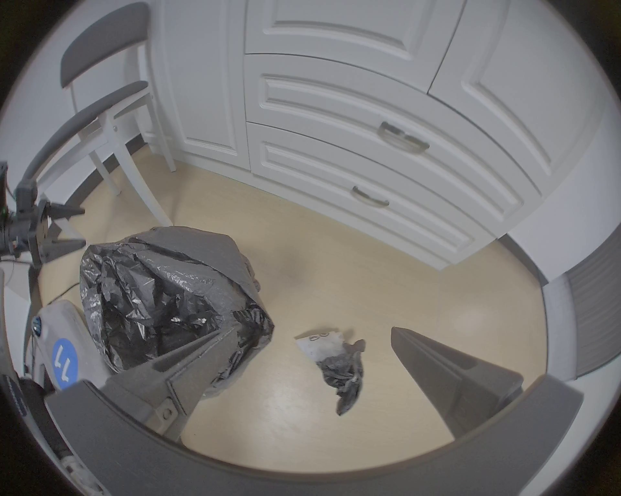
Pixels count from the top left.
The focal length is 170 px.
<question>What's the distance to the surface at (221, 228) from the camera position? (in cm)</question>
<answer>51.0</answer>
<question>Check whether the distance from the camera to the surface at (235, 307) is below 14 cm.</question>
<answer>no</answer>
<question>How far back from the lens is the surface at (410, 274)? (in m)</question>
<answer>0.537</answer>
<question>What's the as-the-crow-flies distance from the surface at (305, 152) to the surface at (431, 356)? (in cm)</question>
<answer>47.1</answer>
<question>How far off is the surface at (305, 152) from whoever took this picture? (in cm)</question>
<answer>41.1</answer>
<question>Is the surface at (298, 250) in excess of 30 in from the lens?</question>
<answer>no</answer>
